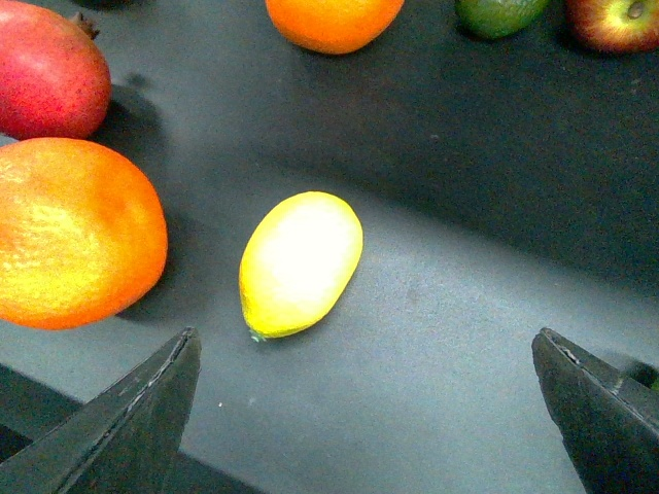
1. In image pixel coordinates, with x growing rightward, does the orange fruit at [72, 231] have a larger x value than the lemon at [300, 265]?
No.
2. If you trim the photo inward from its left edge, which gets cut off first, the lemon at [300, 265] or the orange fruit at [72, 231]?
The orange fruit.
